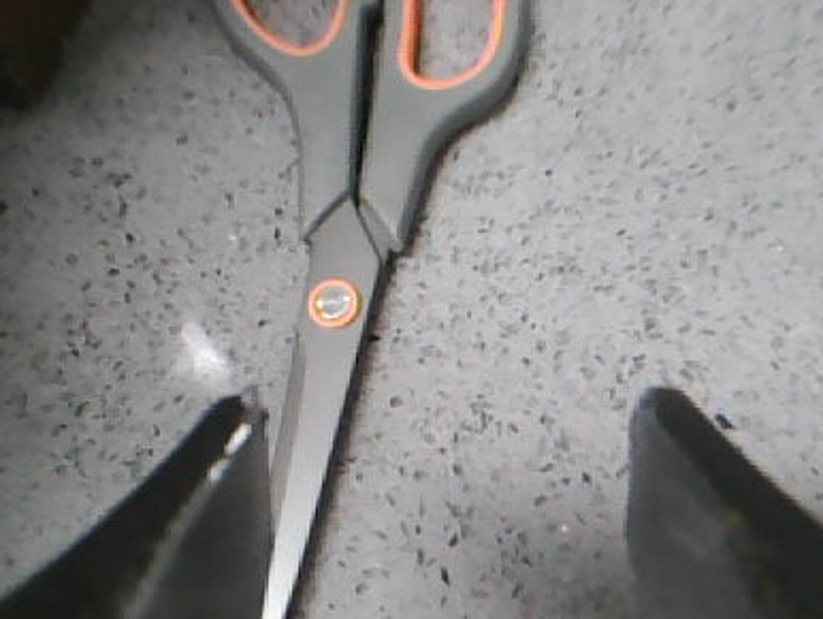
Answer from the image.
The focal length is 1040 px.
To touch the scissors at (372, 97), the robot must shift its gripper 0.7 inches left, 0.1 inches up and 5.4 inches forward.
